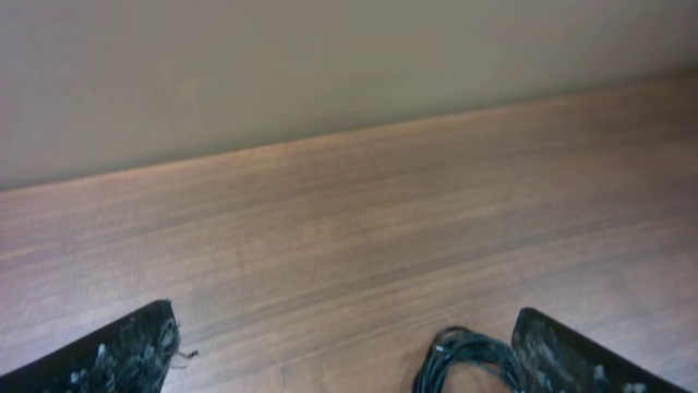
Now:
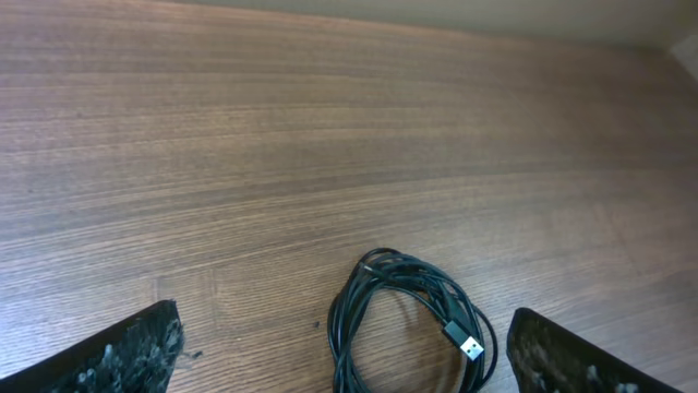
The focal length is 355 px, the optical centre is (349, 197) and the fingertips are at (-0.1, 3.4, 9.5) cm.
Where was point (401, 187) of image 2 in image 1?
[464, 267]
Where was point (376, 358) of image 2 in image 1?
out of view
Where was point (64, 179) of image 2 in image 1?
[214, 297]
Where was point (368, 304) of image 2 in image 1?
[445, 379]
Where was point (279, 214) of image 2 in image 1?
[363, 306]
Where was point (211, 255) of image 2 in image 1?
[316, 346]
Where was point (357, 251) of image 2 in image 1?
[431, 331]
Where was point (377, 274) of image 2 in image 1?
[448, 352]
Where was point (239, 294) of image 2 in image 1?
[340, 376]
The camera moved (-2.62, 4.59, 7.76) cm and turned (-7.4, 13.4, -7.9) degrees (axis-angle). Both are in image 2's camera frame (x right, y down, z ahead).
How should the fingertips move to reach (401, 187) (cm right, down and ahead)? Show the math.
In image 1: (464, 267)
Lens distortion: small
Corrected for the turn = (464, 267) rotated by (7.4, -13.4, 7.9) degrees = (369, 227)
Disparity in y = 227 − 187 = 40 px
Pixels from centre = 227 − 197 = 30 px
Depth = (focal length × move down − pixels from centre × move ahead) ÷ disparity = (355 × 4.59 − 30 × 7.76) ÷ 40 = (1629.45 − 232.8) ÷ 40 = 1396.65 ÷ 40 = 34.9 cm
Right of the camera = (x − centre x) × depth ÷ focal length = (401 − 349) × 34.9 ÷ 355 = 5.1 cm
Down from the camera = (y − centre y) × depth ÷ focal length = (187 − 197) × 34.9 ÷ 355 = -1.0 cm
Offset = (right, down, depth) − fingertips = (5.1, -1.0, 34.9) − (-0.1, 3.4, 9.5) = (5.2, -4.4, 25.4) cm
Would closing now pinch that exact spot? no
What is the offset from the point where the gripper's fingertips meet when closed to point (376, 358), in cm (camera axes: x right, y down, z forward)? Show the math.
In image 1: out of view, so can't triangulate
Depth by eye ≈ 26.2 cm
Right of the camera = (x − centre x) × depth ÷ focal length = (376 − 349) × 26.2 ÷ 355 = 2.0 cm
Down from the camera = (y − centre y) × depth ÷ focal length = (358 − 197) × 26.2 ÷ 355 = 11.9 cm
Offset = (right, down, depth) − fingertips = (2.0, 11.9, 26.2) − (-0.1, 3.4, 9.5) = (2.1, 8.5, 16.7) cm
Would closing now pinch that exact spot? no
